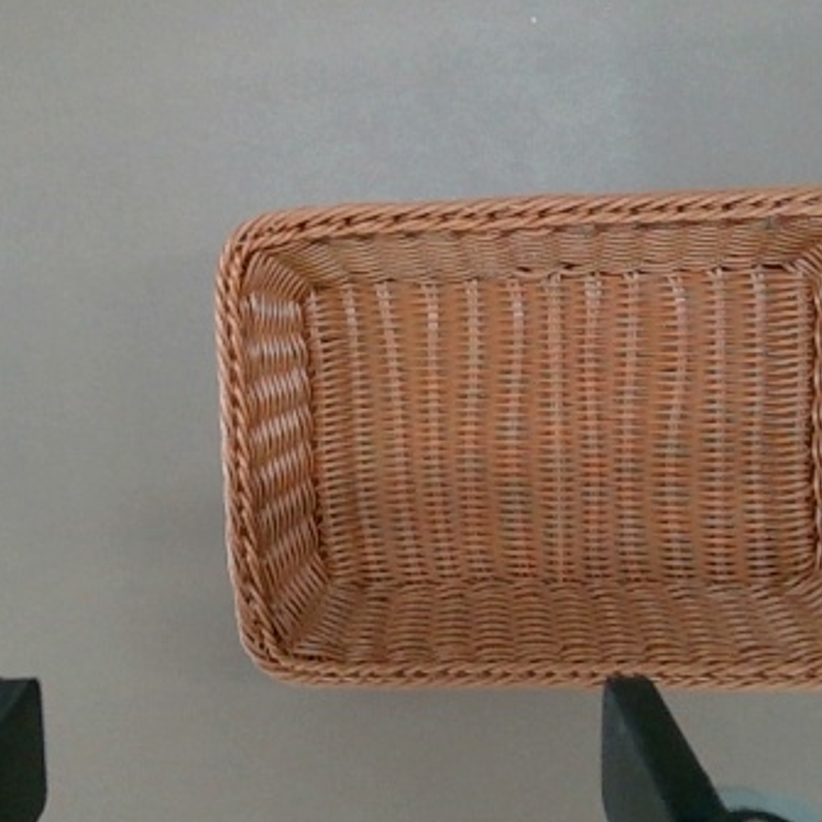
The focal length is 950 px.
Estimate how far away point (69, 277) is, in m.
0.545
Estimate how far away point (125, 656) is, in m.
0.556
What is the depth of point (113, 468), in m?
0.549
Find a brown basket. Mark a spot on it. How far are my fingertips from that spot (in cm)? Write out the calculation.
Where the fingertips would meet: at (324, 699), depth ≈ 16.4 cm
Brown basket: at (554, 439), depth ≈ 51.8 cm
Ahead = object depth − fingertip depth = 51.8 − 16.4 = 35.4 cm
Right of the fingertips ≈ 10.3 cm
Down from the fingertips ≈ -0.9 cm
Straight-line distance = √(ahead² + right² + down²) = √(35.4² + 10.3² + (-0.9)²) = 36.9 cm
